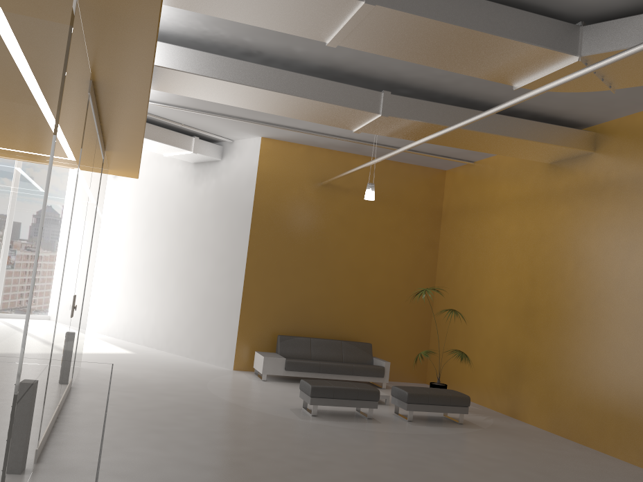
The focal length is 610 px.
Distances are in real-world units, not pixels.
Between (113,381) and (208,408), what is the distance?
6.42 ft

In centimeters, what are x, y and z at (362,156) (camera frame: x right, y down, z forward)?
(83, -172, 1254)

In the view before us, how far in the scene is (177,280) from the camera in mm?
13160

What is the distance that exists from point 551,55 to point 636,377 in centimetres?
432

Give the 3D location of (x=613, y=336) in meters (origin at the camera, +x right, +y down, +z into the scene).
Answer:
(3.83, 1.26, 8.14)

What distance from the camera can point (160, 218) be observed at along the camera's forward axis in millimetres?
13914

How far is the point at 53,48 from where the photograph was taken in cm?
362

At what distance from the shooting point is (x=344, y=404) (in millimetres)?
8360

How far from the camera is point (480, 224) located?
11556 mm

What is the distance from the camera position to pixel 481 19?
5431 millimetres

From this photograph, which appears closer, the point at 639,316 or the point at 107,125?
the point at 107,125

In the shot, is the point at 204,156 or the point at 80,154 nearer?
the point at 80,154

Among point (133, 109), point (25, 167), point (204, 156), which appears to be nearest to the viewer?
point (25, 167)

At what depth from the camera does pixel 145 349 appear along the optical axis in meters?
13.1

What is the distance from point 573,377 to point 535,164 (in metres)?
3.51

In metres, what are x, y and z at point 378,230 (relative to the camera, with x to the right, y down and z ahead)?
(1.17, -0.21, 12.58)

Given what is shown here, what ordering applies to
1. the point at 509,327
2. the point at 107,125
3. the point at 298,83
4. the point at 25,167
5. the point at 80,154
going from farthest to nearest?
the point at 509,327 → the point at 298,83 → the point at 107,125 → the point at 80,154 → the point at 25,167

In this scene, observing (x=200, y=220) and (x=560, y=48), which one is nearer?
(x=560, y=48)

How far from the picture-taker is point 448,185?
1293 centimetres

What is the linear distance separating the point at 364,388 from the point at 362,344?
348cm

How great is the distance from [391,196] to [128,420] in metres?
7.45

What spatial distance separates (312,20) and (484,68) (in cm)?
189

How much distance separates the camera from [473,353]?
11220 mm
